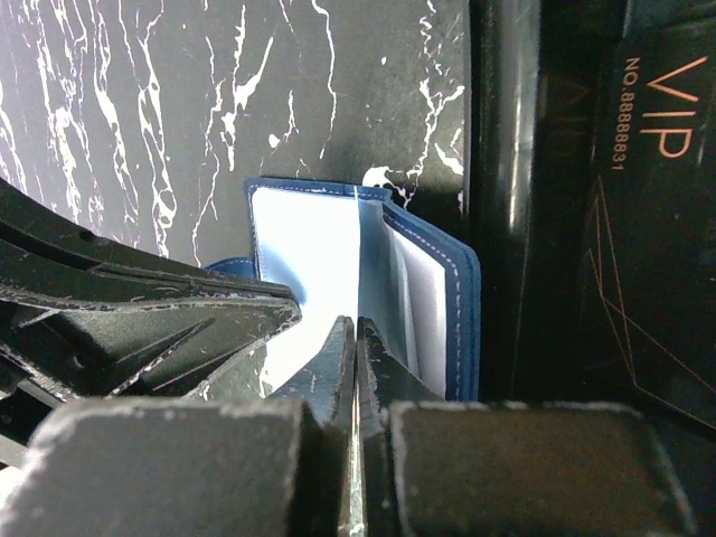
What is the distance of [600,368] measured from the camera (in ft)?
0.412

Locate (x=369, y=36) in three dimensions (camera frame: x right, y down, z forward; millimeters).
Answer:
(2, -78, 144)

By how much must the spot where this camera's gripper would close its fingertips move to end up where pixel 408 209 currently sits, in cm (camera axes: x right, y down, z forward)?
(1.8, -4.2, 0.4)

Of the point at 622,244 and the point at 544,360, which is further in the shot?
the point at 544,360

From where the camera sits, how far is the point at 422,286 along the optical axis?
0.374ft

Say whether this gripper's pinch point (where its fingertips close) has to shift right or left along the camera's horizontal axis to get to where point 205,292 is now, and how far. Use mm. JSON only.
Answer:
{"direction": "left", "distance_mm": 57}

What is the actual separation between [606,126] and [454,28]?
0.051 metres

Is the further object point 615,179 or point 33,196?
point 33,196

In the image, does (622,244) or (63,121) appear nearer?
(622,244)

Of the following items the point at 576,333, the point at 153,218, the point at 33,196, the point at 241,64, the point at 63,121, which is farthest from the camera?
the point at 33,196

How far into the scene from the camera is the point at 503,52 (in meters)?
0.117

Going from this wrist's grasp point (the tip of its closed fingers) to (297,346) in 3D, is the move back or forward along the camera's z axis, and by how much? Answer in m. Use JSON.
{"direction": "forward", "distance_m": 0.055}

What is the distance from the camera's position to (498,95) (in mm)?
122

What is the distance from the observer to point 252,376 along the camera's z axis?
253 mm

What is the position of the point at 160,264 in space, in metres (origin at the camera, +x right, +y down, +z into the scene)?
(-0.075, -0.003, 0.163)

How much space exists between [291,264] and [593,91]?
0.124m

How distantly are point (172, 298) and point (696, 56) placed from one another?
160 mm

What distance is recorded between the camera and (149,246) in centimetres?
29.0

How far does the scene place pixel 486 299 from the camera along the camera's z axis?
13.6 centimetres

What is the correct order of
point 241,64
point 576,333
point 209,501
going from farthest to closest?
1. point 241,64
2. point 576,333
3. point 209,501

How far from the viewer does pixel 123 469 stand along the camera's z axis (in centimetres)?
3.1

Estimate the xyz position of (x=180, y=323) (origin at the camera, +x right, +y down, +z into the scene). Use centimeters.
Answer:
(-6.8, 1.9, 16.3)

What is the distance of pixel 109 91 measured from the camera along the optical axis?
0.266m

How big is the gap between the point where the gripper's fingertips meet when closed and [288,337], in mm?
69

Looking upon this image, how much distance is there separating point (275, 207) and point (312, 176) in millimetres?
20
